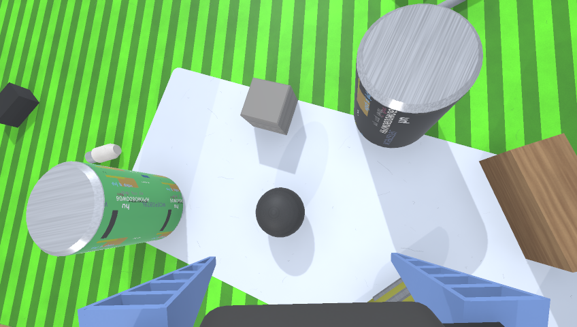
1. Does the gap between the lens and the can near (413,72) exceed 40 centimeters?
No.
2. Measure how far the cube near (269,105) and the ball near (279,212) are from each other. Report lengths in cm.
10.1 centimeters.
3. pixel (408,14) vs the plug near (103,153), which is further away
The plug near (103,153).
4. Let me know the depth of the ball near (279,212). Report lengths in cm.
23.4 centimeters.
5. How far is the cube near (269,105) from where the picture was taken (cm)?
25.8 centimeters.
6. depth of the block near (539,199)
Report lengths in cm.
19.0 centimeters.
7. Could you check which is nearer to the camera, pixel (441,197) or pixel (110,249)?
Pixel (441,197).
